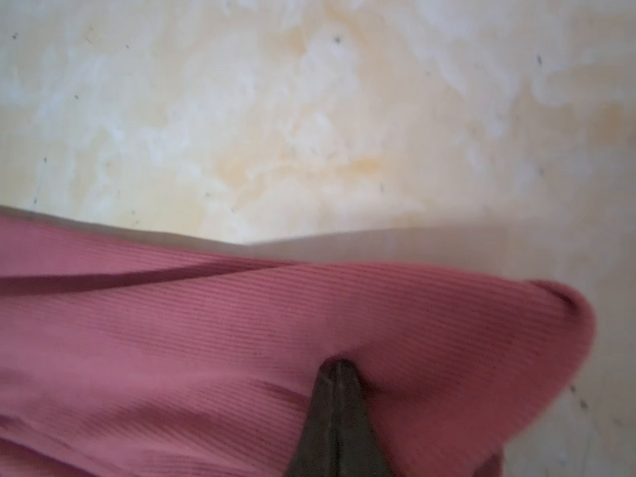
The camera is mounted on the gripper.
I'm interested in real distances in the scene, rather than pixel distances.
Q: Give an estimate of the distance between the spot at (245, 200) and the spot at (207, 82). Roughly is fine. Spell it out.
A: two inches
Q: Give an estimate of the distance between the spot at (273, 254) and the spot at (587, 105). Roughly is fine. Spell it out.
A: five inches
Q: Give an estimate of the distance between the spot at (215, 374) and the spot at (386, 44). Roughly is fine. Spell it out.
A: five inches
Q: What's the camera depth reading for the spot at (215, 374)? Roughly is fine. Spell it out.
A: four inches
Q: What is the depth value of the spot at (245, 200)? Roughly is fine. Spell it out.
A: four inches
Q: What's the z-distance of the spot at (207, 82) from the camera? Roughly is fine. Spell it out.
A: five inches
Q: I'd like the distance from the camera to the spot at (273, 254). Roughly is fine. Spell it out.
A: four inches
